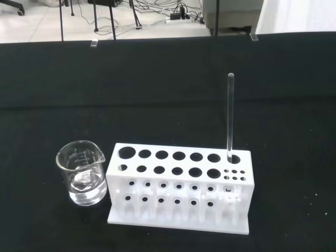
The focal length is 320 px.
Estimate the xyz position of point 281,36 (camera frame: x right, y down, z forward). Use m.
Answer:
(0.349, -0.284, 1.012)

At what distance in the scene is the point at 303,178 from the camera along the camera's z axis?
59.8cm

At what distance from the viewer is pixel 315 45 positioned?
96.3cm

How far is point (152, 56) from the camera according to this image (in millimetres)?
937

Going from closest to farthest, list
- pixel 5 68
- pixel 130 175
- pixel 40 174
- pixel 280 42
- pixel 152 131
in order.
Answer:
pixel 130 175 → pixel 40 174 → pixel 152 131 → pixel 5 68 → pixel 280 42

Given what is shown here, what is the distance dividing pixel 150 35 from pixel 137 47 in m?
1.748

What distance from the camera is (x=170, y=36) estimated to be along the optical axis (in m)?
2.632

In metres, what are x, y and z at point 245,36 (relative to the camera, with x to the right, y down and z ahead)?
(0.238, -0.283, 1.014)

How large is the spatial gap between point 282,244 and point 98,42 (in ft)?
2.555

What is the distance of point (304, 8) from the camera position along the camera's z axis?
4.594 feet

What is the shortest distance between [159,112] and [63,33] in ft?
7.199

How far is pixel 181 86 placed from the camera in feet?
2.694

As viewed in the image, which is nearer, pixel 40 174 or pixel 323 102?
pixel 40 174

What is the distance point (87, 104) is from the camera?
0.775 m

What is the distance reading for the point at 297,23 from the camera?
4.754 ft

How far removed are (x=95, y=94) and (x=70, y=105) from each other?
2.71 inches

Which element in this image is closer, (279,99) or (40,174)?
(40,174)

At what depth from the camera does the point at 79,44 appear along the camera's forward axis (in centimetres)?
99.6

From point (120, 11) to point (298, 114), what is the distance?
259.8 cm

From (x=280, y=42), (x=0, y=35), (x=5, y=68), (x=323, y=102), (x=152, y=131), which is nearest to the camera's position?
(x=152, y=131)

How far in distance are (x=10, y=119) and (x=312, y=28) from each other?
1229mm

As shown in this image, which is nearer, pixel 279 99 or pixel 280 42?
pixel 279 99

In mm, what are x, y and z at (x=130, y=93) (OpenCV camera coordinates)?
(-97, -83, 805)
